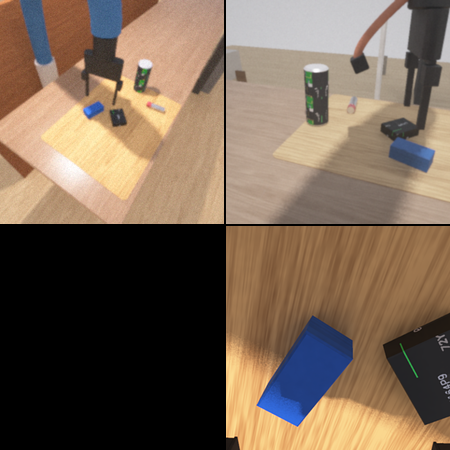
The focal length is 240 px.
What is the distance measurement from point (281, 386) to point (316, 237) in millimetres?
97

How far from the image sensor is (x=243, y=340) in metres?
0.177

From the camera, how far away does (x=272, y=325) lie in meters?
0.171

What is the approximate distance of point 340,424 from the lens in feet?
0.682

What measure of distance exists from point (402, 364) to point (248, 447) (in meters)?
0.169

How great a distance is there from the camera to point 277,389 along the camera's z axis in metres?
0.158

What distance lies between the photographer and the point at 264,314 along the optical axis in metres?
0.167

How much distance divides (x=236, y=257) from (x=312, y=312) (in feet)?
0.196

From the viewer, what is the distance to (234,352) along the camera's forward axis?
0.596ft

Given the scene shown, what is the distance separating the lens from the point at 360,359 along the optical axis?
0.588 ft

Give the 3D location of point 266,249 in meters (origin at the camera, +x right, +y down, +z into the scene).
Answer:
(-0.045, -0.055, 0.149)

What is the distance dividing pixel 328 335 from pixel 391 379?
0.066 m

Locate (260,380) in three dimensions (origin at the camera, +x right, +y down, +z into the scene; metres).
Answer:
(-0.062, 0.034, 0.192)

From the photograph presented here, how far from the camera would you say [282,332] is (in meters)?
0.173

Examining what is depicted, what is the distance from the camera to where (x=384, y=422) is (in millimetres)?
204

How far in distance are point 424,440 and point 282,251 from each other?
7.56 inches

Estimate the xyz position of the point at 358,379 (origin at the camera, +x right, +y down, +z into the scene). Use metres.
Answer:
(0.016, 0.033, 0.187)
